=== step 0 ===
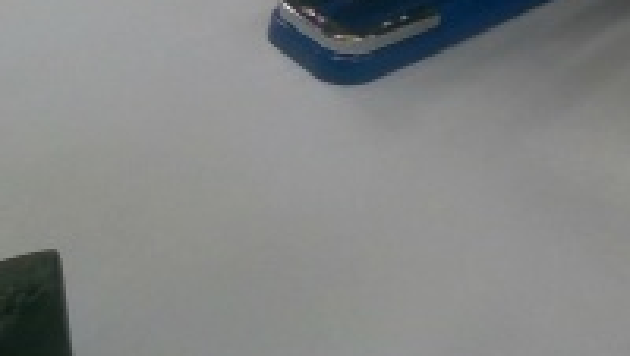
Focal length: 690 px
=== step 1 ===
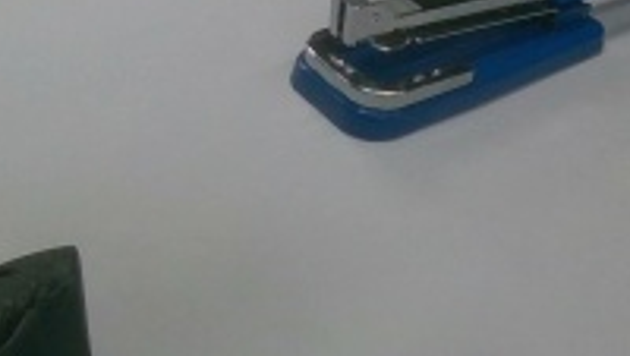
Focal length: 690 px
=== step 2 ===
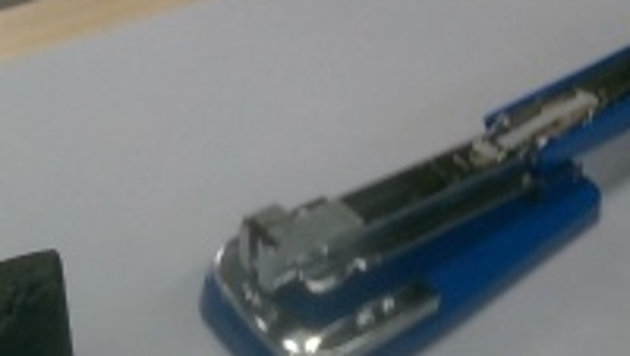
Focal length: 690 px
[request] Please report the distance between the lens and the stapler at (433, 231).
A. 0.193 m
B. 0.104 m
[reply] A
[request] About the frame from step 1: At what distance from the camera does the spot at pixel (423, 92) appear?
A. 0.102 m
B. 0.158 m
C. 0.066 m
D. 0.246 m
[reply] D
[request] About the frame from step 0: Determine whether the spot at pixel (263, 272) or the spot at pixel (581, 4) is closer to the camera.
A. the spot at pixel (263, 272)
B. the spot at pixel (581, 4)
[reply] A
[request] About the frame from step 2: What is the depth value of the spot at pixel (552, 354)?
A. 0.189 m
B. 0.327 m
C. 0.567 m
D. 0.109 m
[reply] A
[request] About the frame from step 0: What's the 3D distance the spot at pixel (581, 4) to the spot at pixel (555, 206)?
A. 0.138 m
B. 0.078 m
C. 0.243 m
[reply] A
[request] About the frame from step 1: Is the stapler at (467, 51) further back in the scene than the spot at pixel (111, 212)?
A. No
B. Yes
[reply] B
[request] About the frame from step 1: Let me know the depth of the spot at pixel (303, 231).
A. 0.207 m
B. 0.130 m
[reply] A
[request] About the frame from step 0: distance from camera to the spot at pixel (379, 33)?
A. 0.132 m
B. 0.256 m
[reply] B
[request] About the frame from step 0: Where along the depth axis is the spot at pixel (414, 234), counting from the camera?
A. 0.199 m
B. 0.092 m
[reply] A
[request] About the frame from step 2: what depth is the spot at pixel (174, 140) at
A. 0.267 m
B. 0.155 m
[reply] A
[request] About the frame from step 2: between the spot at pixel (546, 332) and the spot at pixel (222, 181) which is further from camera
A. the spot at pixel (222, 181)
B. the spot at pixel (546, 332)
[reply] A
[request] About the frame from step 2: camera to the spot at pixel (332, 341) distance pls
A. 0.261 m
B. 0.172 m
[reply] B
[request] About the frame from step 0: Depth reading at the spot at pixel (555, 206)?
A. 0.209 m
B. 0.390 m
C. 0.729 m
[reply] A
